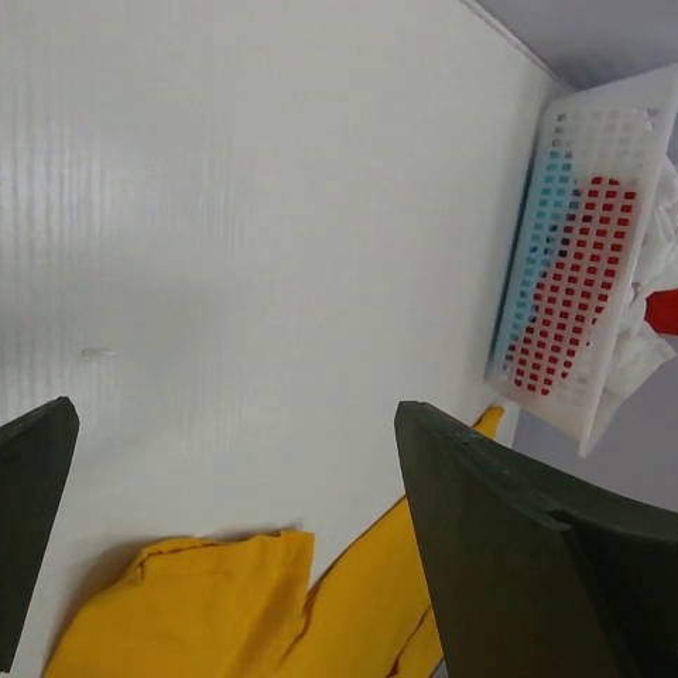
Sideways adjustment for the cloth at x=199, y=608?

0.024 m to the left

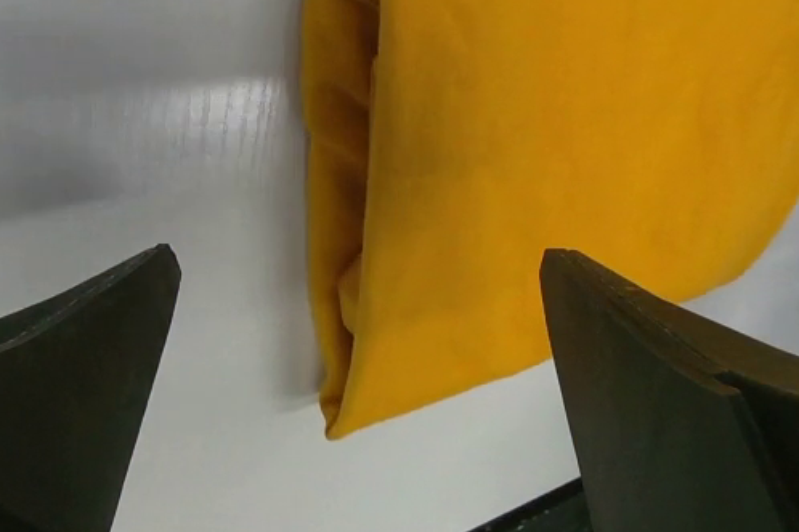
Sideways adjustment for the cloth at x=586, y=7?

0.069 m to the right

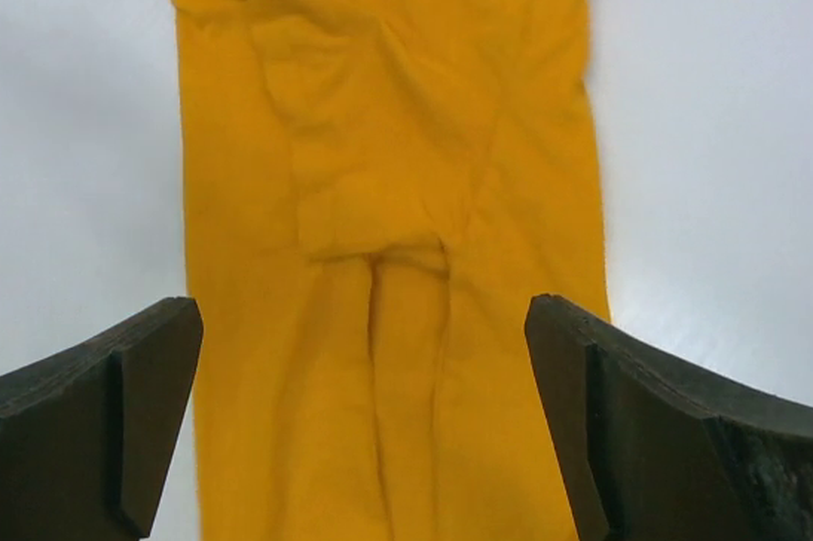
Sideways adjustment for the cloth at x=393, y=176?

0.011 m to the right

